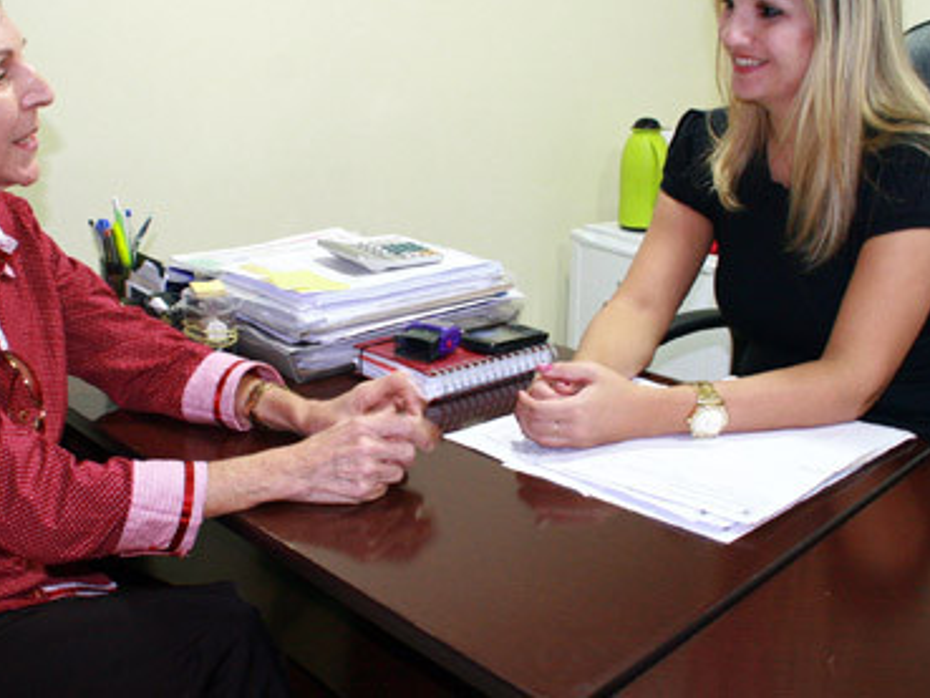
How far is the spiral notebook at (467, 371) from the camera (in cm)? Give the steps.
Edge pixels: (356, 357), (551, 362)
Real span ≈ 26.9 cm
Span in pixels = √((551 − 356)² + (362 − 357)²) = 195 px
Focal length ≈ 990 px
Depth = focal length × real span / span in pixels = 990 × 26.9 / 195 = 136.6 cm
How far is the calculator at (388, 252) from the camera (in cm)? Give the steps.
Edge pixels: (328, 254), (443, 255)
Real span ≈ 18.3 cm
Span in pixels = √((443 − 328)² + (255 − 254)²) = 115 px
Depth = focal length × real span / span in pixels = 990 × 18.3 / 115 = 157.5 cm
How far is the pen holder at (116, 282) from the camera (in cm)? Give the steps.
Edge pixels: (118, 261), (118, 297)
Real span ≈ 6.2 cm
Span in pixels = 297 − 261 = 36 px
Depth = focal length × real span / span in pixels = 990 × 6.2 / 36 = 170.5 cm
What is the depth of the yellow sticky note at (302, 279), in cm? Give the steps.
Edge pixels: (244, 268), (348, 286)
Real span ≈ 16.0 cm
Span in pixels = √((348 − 244)² + (286 − 268)²) = 106 px
Depth = focal length × real span / span in pixels = 990 × 16.0 / 106 = 149.4 cm
